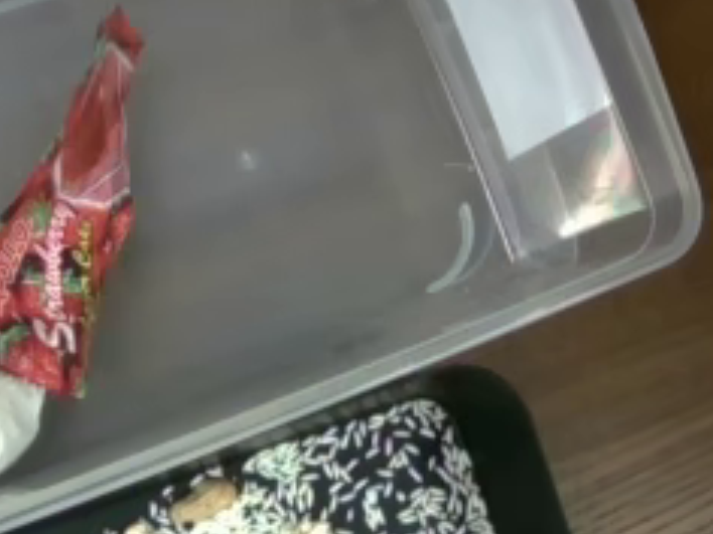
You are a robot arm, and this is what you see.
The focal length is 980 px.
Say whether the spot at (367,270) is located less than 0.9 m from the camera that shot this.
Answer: yep
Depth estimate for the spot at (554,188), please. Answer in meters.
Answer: around 0.354 m
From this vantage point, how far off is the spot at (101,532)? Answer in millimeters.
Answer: around 328 mm
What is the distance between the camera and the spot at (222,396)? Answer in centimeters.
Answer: around 35.0 cm
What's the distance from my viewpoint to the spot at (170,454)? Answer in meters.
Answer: around 0.250 m
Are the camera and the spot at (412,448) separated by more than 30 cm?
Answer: yep
